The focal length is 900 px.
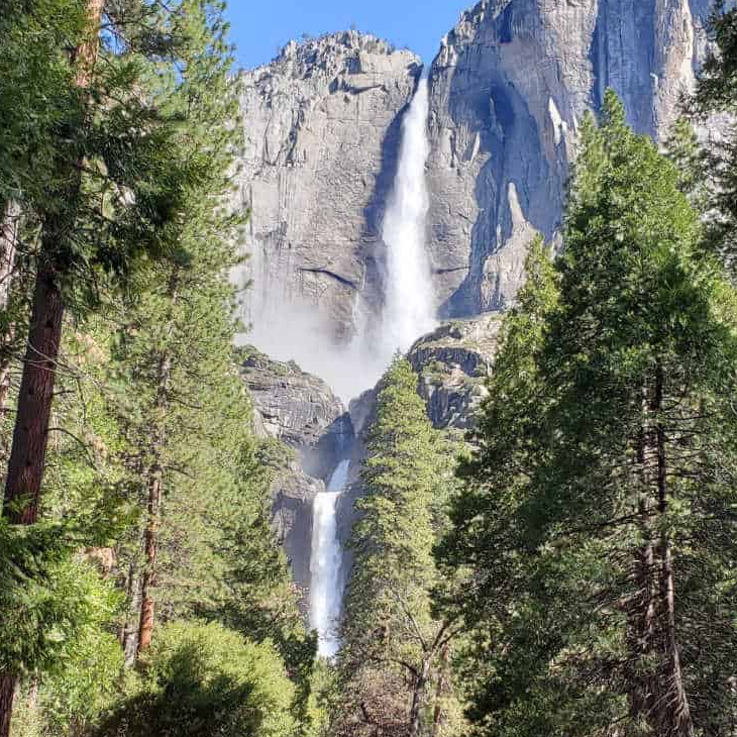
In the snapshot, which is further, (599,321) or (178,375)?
(178,375)

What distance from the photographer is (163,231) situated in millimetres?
10107

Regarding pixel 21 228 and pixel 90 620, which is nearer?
pixel 90 620

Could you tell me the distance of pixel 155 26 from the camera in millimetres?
14120

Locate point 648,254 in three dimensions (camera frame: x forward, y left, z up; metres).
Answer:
(14.37, -4.36, 1.74)

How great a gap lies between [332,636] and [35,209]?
218ft

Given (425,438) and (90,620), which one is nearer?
(90,620)

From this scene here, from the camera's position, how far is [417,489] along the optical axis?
35996mm

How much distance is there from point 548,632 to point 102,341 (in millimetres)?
9868

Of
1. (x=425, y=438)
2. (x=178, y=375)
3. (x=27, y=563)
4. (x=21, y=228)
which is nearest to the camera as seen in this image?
(x=27, y=563)

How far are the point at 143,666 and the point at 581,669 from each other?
36.3 feet

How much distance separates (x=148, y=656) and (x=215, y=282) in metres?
11.3

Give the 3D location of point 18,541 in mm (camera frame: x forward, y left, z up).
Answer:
(7528, 2972, -1471)

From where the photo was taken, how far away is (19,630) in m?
8.07

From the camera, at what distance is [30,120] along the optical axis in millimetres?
6875

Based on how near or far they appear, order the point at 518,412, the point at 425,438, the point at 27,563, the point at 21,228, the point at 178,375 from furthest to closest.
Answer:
the point at 425,438, the point at 178,375, the point at 518,412, the point at 21,228, the point at 27,563

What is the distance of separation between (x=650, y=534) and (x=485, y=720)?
11.5m

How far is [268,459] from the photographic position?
187 ft

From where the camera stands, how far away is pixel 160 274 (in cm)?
1384

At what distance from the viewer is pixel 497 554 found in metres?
20.5

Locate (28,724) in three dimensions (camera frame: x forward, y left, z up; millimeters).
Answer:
(19442, 7608, -7951)

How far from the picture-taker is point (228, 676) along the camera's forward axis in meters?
19.6

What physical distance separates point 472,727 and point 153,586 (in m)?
12.6
